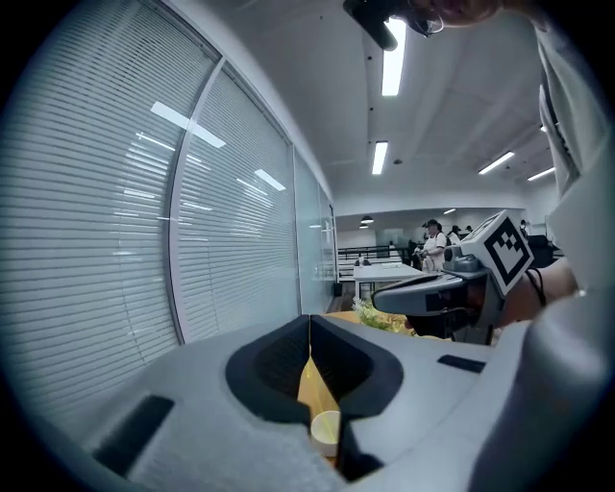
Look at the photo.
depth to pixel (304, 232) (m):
1.62
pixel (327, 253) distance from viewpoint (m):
2.77
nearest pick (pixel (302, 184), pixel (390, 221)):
pixel (302, 184)
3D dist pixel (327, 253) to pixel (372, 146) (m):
2.75
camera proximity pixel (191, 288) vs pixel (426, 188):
pixel (191, 288)
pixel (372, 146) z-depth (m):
2.88
